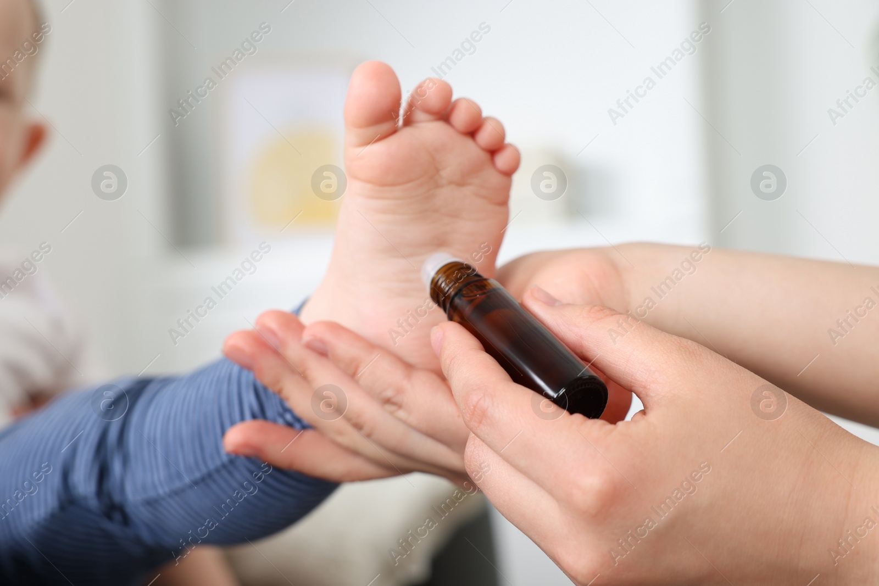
Is distance camera to point column 411, row 172 smaller than 6.9 in? Reply YES or NO.
NO
How far is the amber glass roller bottle from me, looking through this camera?
~10.4 in
From where the camera is, is point column 870, row 301 the more distant one compared to point column 648, row 455? Reply YES or NO.
YES
camera to point column 656, row 377 distance pls
~9.9 in
what's the real distance point column 411, row 172 to the amber glass roller bottle near column 514, row 336
~3.8 in
